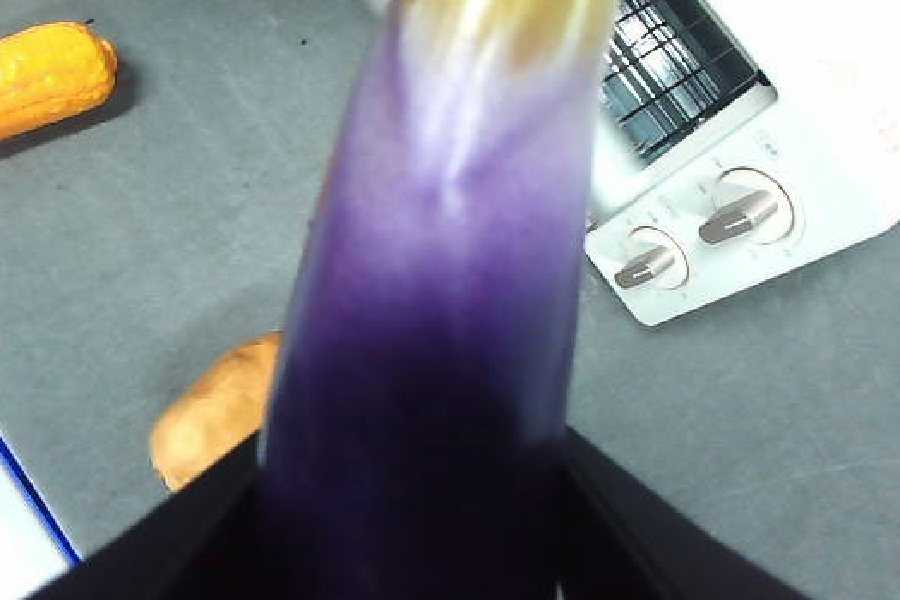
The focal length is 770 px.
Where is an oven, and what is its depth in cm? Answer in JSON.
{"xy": [770, 112], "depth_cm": 30.3}
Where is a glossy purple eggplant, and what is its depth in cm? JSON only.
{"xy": [444, 336], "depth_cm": 8.0}
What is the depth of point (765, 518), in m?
0.465
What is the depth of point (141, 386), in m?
0.395
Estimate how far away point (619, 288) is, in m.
0.448
